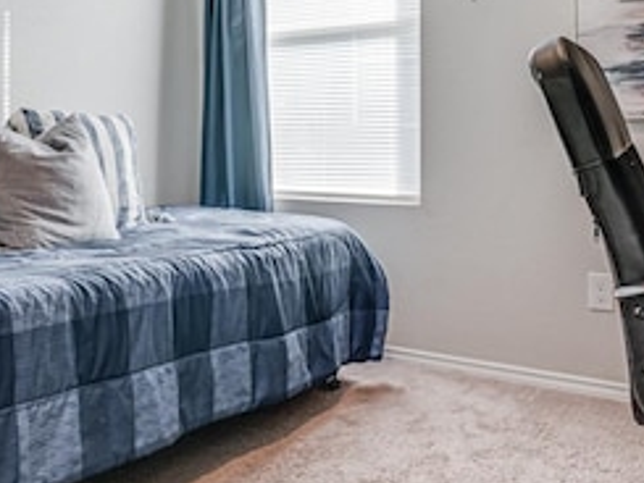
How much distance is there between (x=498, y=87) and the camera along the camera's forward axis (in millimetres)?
3006

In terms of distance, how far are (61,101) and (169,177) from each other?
699 millimetres

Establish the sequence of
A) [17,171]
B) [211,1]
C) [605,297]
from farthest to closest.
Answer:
[211,1]
[605,297]
[17,171]

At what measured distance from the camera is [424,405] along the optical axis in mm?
2823

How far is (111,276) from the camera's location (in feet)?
6.45

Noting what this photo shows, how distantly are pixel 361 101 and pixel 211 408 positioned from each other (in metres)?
1.56

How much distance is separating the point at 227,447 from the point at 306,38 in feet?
5.81

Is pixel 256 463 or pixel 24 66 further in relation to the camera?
pixel 24 66

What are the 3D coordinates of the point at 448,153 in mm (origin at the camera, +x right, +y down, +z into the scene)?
(470, -341, 3143)

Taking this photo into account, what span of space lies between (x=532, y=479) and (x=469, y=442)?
27cm

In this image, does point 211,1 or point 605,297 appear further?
point 211,1

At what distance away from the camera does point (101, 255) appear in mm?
2159

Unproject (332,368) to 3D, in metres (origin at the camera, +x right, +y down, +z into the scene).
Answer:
(0.03, 0.40, 2.77)

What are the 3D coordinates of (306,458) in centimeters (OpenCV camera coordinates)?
(-5, 58, 238)

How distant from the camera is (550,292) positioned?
3.00 metres

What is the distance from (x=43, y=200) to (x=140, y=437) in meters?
0.75

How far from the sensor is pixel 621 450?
247 cm

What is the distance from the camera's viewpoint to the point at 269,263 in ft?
8.05

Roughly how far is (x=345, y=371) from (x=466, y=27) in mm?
1362

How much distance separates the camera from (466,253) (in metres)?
3.15

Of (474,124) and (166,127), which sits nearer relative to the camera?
(474,124)

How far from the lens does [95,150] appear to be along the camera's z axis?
2.64 m

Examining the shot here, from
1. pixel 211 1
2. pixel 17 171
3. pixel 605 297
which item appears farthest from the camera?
pixel 211 1
